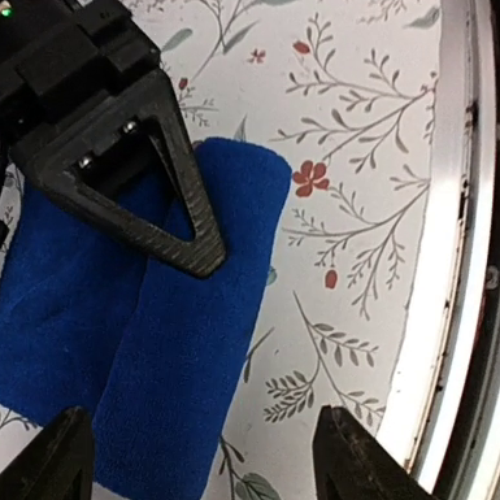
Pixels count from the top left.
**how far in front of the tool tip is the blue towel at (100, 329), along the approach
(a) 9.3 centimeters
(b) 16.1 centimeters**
(a)

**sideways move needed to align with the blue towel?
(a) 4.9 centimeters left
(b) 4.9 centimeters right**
(a)

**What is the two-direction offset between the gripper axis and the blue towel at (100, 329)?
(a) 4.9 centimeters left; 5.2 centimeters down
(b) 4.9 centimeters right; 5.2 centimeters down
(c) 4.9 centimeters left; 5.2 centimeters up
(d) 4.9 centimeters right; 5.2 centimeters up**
(a)

